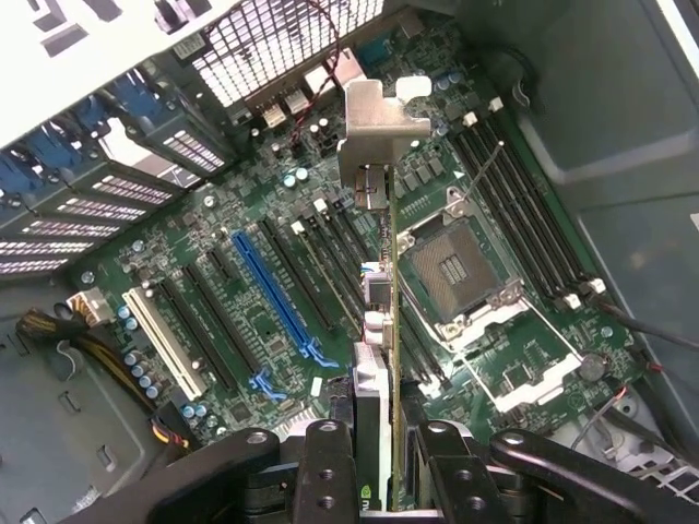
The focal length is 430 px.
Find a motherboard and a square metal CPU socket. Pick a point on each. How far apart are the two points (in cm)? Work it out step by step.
Motherboard: pixel (234, 289), depth ≈ 30.1 cm
Square metal CPU socket: pixel (450, 264), depth ≈ 30.4 cm
Difference in the image plane ≈ 15.3 cm
Depth difference = 30.4 - 30.1 = 0.3 cm
Distance = sqrt(difference in the image plane^2 + depth difference^2) = sqrt(15.3^2 + 0.3^2) = 15.3 cm
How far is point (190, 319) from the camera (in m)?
0.300
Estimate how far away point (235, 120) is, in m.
0.270
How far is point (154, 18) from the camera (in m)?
0.147
